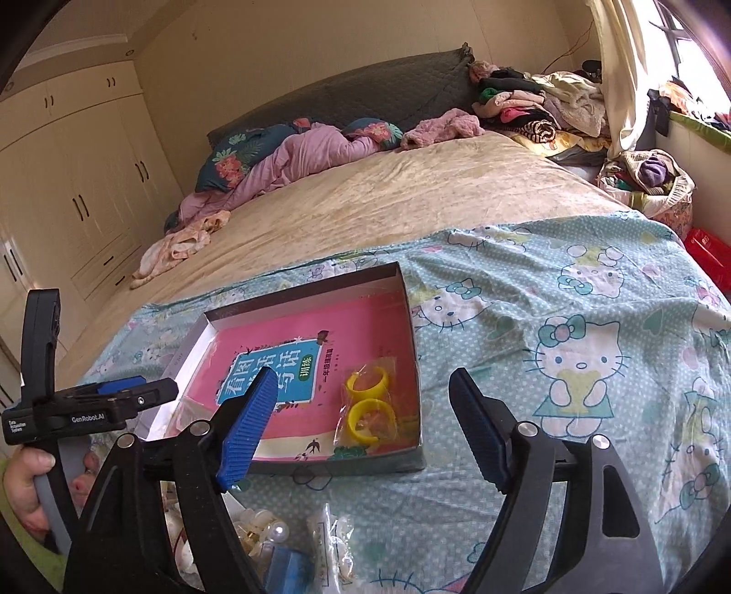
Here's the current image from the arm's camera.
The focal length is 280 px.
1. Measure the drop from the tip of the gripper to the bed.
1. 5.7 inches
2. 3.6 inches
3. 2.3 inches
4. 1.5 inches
2
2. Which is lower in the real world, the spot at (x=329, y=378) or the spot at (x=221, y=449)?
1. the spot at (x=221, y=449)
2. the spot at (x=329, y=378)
2
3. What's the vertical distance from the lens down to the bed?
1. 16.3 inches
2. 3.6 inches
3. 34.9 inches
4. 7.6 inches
4
